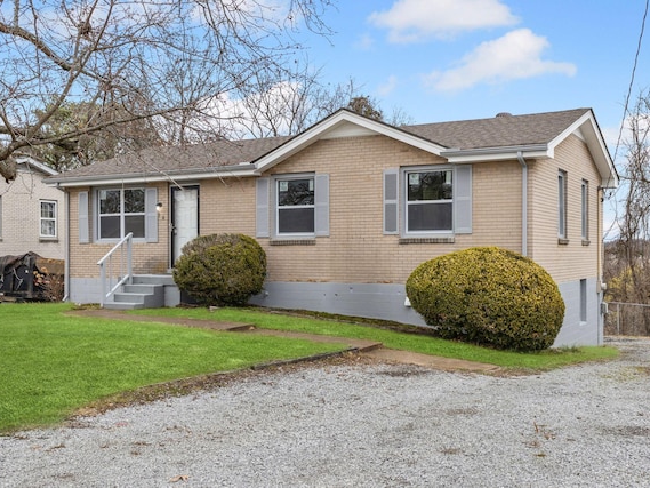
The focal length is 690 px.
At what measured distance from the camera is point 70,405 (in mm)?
6931

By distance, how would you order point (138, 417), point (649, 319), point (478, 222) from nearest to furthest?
point (138, 417) < point (478, 222) < point (649, 319)

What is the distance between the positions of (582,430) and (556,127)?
31.5 feet

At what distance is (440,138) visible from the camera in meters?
15.2

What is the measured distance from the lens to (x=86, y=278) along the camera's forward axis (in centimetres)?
1900

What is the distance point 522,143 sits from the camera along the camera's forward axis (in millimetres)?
13517

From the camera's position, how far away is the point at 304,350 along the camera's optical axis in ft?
34.2

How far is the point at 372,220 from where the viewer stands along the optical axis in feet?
50.3

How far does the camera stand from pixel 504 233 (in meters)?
14.1

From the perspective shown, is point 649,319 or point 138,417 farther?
point 649,319

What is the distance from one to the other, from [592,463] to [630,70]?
7.95 m

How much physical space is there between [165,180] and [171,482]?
1301 centimetres

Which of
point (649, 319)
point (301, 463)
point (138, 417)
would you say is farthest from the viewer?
point (649, 319)

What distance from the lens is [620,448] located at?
571cm

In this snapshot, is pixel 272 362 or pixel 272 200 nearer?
pixel 272 362

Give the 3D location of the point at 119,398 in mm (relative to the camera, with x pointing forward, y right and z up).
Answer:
(7313, -2166, -1625)

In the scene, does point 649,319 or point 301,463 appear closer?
point 301,463

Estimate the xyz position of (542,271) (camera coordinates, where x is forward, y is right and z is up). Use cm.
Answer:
(1251, 395, -50)

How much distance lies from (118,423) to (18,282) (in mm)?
16471

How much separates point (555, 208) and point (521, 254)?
215 cm

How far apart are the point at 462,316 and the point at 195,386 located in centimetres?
579

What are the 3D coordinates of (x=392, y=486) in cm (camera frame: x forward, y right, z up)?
(473, 46, -166)

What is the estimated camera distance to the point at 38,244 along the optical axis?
86.4 feet
